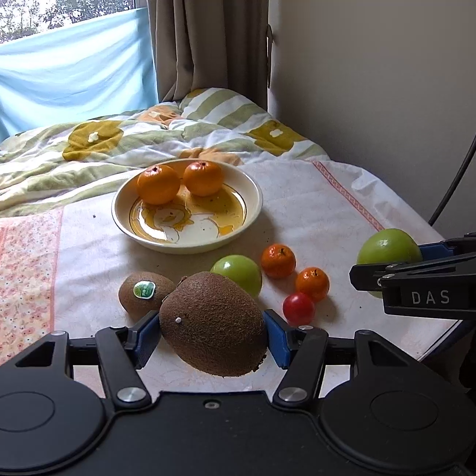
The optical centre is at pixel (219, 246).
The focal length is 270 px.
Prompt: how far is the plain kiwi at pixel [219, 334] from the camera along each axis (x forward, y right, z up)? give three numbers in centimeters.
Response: [12.1, 0.3, -3.7]

